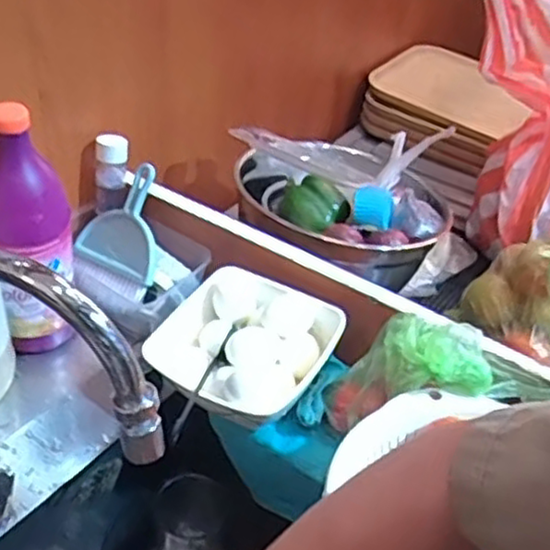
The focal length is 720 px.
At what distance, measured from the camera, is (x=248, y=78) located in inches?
46.42

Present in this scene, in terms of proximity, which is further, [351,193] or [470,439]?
[351,193]

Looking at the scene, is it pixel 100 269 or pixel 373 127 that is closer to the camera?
pixel 100 269

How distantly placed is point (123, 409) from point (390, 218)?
51.5 centimetres

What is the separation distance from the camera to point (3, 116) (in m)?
0.58

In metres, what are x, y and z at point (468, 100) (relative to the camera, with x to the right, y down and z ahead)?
(0.323, -0.293, 1.236)

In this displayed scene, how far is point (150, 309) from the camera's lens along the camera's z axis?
0.75 metres

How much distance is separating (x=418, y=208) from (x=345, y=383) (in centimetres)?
26.2

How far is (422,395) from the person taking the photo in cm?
58.7

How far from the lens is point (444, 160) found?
1183 mm

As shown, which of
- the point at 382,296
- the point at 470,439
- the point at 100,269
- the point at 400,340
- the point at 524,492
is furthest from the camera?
the point at 100,269

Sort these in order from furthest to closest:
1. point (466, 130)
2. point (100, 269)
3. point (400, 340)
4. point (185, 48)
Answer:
point (466, 130)
point (185, 48)
point (100, 269)
point (400, 340)

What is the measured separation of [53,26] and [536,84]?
58.8 centimetres

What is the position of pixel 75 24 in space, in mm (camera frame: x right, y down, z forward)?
(-195, -245, 697)

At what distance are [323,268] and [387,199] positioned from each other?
0.16m

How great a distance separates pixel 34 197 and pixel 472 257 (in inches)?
23.63

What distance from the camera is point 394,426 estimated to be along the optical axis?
1.902 ft

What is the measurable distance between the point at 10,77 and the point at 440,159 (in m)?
0.73

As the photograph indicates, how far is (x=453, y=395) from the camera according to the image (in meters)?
0.59

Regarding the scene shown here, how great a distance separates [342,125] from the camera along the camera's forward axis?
126.9cm

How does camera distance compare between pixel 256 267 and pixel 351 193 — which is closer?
pixel 256 267

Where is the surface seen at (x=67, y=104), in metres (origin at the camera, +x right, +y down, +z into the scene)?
(-0.213, -0.175, 0.731)

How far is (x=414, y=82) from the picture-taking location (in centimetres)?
123.0
